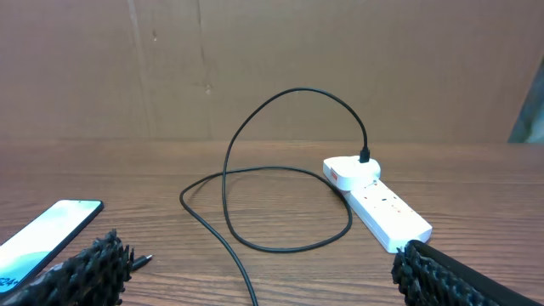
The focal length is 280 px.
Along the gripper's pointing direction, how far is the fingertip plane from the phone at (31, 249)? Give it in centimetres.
~17.9 cm.
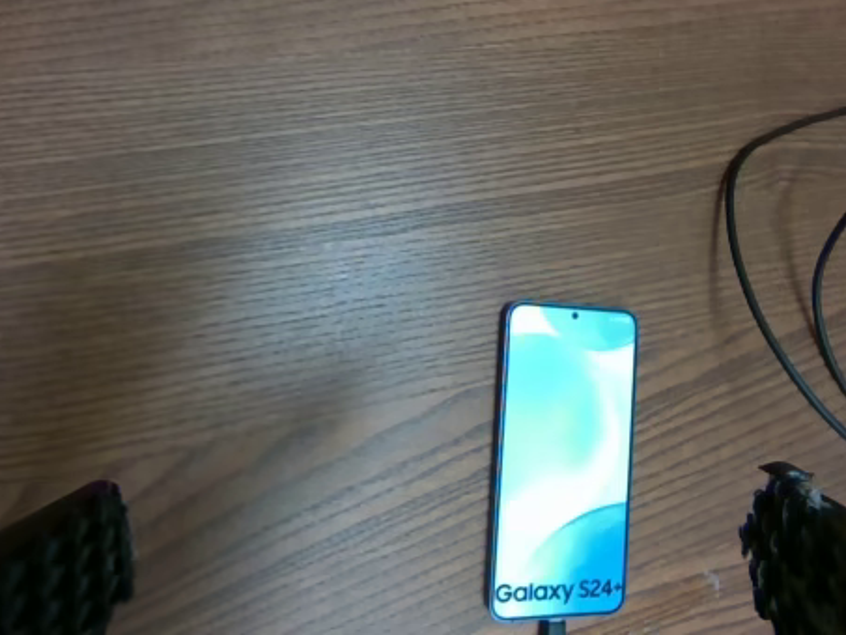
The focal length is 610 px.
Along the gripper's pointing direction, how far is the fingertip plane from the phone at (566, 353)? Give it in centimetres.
~19.5 cm.
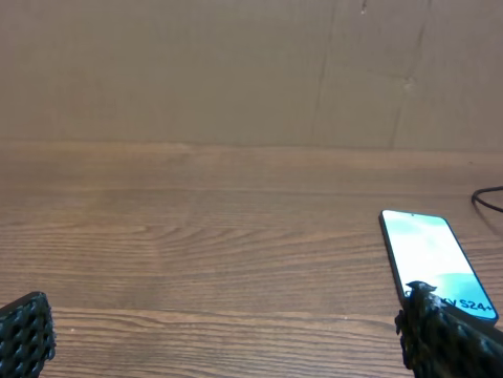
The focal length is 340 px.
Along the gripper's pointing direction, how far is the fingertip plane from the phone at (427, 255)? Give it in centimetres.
~21.4 cm.
